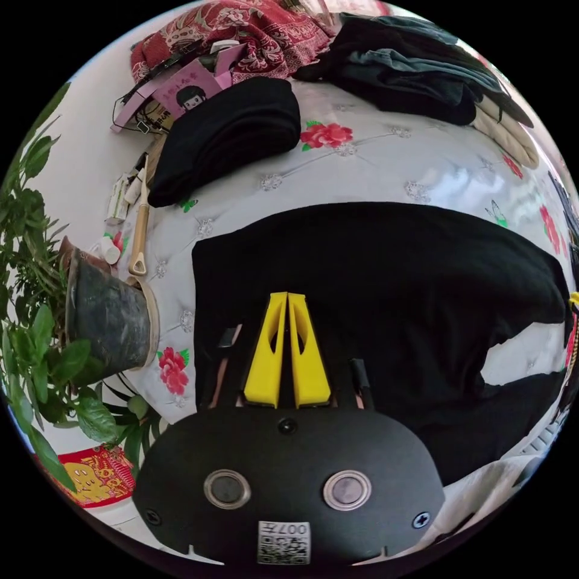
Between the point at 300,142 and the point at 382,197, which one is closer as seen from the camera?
the point at 382,197

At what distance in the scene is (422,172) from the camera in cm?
15.1

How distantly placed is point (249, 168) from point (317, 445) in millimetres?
315

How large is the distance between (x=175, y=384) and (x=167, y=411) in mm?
85

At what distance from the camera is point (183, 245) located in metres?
0.244

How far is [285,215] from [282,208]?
0.045 ft

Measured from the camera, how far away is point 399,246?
15.5 cm

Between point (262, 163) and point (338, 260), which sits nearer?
point (338, 260)

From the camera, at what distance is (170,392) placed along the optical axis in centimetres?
22.3

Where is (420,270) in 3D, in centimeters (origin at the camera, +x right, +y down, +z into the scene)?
(13.5, -2.5, 14.6)

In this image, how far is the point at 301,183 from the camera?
19.4 centimetres

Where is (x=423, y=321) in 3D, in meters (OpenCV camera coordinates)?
(0.139, 0.028, 0.145)

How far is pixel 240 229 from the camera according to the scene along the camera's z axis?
0.691 ft

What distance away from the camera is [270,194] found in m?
0.204

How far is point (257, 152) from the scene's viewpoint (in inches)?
7.36

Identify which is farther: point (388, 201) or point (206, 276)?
point (206, 276)

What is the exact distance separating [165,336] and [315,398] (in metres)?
0.293

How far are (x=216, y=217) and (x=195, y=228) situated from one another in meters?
0.045

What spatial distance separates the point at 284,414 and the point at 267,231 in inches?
7.53

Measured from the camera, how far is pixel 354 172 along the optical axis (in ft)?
0.579

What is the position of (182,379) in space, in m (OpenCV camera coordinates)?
(-0.175, 0.136, 0.219)
